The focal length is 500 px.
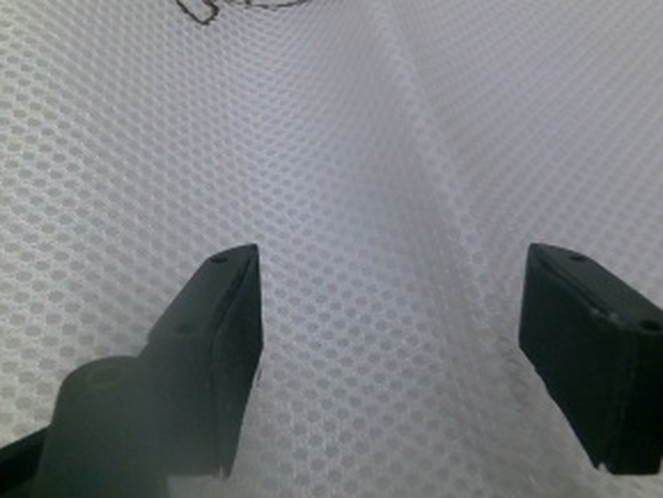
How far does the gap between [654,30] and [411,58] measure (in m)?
0.112

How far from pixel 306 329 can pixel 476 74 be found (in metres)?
0.129

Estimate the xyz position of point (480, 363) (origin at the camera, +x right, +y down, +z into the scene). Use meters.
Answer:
(0.037, 0.029, 0.124)

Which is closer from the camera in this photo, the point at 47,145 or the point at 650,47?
the point at 47,145

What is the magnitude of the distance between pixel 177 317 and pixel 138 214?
0.303 feet

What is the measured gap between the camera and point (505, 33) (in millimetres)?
210

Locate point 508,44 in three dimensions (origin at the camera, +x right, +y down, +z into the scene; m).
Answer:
(0.074, -0.086, 0.207)

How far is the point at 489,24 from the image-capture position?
0.694ft

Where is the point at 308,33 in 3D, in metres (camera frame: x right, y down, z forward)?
(-0.009, -0.089, 0.206)

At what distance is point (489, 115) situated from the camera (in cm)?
18.7

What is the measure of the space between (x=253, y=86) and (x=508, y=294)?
12.3cm

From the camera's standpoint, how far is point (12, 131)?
172 millimetres

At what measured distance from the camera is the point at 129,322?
13.0 cm

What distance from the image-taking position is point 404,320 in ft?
0.478

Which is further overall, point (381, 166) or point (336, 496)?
point (381, 166)

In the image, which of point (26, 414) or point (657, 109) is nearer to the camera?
point (26, 414)

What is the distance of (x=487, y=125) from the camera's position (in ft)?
0.607

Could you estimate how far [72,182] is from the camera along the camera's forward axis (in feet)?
0.534

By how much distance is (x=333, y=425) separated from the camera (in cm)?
11.3

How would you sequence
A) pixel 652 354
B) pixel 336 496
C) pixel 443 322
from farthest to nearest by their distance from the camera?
pixel 443 322 → pixel 336 496 → pixel 652 354

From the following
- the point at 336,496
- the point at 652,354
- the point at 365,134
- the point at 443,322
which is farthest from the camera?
the point at 365,134

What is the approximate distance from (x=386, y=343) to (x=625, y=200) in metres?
0.102

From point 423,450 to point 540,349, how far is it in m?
0.034
